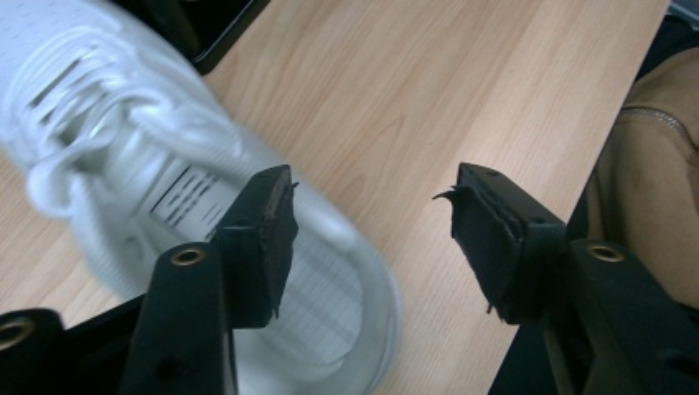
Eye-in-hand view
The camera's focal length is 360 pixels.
Prompt: is the camera less than 4.3 in away from the surface at (452, 106)
[1] Yes [2] No
Response: [2] No

Prompt: How far into the scene is the laced sneaker at (122, 148), counting from the camera?
[1] 7.3 in [2] 13.5 in
Response: [1] 7.3 in

Prompt: How far would I have to move to get from the laced sneaker at (122, 148) to the surface at (467, 69) in a straight line?
[1] 8.6 in [2] 16.8 in
Response: [1] 8.6 in

Prompt: Which one's nearer, the surface at (467, 69) or the surface at (83, 308)?
[1] the surface at (467, 69) [2] the surface at (83, 308)
Response: [2] the surface at (83, 308)

